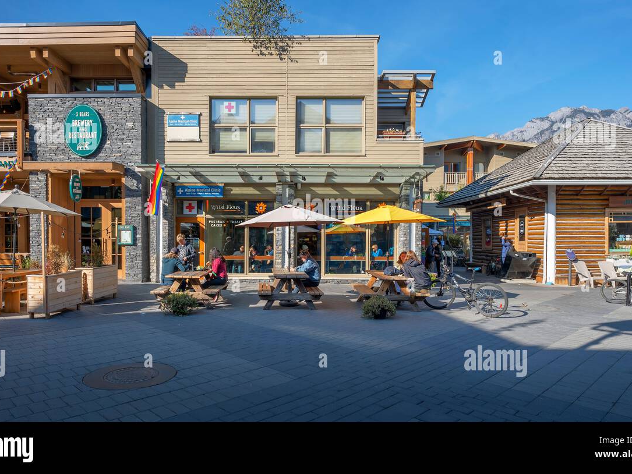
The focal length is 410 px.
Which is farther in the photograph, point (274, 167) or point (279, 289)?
point (274, 167)

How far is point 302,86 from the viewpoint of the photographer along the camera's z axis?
1472 centimetres

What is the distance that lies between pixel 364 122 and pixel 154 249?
868 cm

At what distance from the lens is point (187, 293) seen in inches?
362

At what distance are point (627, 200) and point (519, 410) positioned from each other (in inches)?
553

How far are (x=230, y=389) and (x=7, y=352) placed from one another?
3695 mm

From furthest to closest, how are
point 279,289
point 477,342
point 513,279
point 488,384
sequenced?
point 513,279, point 279,289, point 477,342, point 488,384

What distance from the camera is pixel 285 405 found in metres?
4.13

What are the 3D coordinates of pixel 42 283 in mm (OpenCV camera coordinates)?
(-5493, 944, 8421)

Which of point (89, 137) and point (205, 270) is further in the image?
point (89, 137)

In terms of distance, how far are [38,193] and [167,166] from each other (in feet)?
16.0

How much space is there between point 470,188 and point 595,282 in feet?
25.5

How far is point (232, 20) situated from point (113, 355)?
51.4ft

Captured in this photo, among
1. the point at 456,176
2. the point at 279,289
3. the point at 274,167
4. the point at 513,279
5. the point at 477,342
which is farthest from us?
the point at 456,176

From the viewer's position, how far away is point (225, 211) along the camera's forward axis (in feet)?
49.0

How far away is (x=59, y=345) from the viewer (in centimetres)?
641

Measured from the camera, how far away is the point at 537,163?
16.1 meters

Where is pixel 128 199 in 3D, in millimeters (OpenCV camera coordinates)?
(-6534, -1309, 14537)

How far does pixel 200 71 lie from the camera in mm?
14786

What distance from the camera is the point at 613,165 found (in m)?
14.6

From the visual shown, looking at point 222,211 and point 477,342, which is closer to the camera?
point 477,342

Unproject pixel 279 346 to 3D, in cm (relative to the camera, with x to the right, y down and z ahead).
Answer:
(-56, 169, 640)

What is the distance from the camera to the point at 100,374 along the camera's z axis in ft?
16.5
